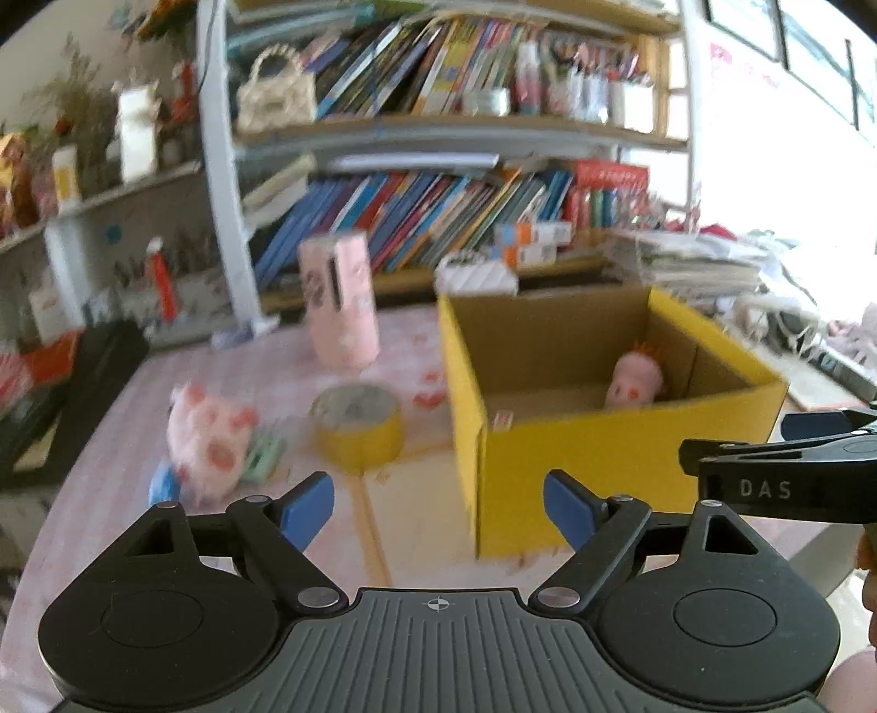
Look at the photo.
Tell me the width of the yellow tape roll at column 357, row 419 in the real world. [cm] 8 centimeters
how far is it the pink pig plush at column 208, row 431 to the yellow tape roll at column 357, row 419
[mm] 133 millimeters
